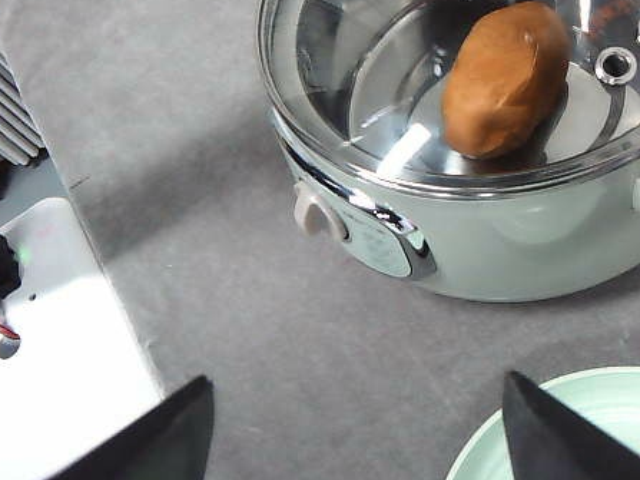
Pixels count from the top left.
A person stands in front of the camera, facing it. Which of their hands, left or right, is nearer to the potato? left
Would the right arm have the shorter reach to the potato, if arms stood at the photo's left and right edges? yes
